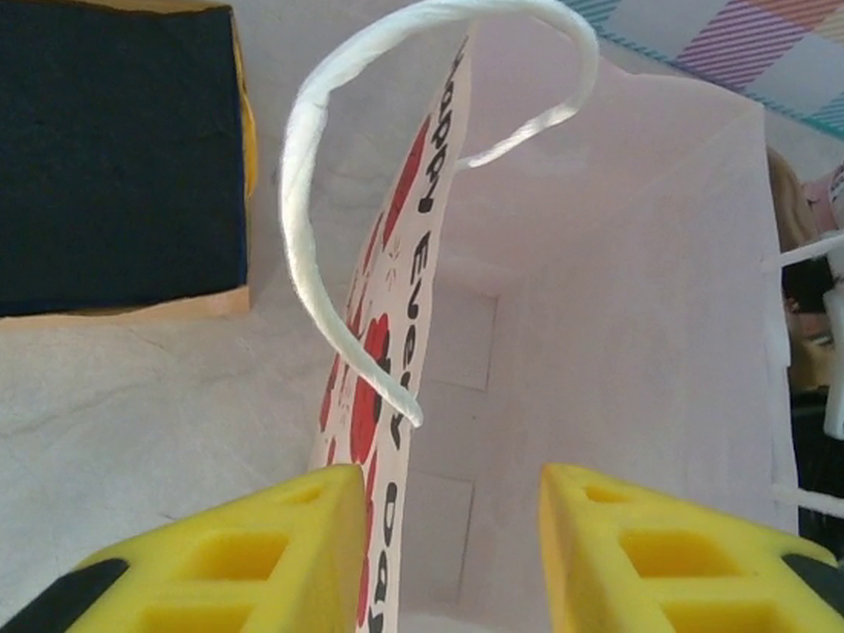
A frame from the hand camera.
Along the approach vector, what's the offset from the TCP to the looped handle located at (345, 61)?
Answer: About 1.2 centimetres.
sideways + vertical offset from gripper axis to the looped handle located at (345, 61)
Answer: Left: 1.4 centimetres and up: 6.3 centimetres.
